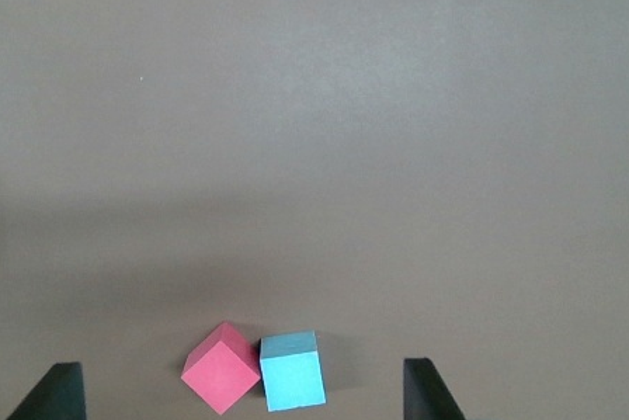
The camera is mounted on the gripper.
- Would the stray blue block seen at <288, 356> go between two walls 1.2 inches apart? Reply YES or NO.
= NO
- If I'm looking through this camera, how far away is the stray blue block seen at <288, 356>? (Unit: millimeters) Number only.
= 569
